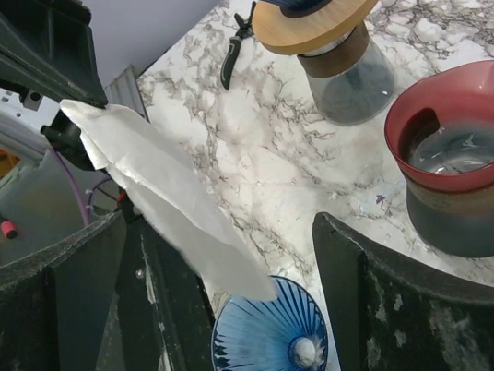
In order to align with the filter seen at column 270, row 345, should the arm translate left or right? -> That's right.
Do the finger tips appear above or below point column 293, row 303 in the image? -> The finger tips appear above point column 293, row 303 in the image.
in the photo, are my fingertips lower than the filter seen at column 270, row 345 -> No.
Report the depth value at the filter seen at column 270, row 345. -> Close to 0.311 meters.
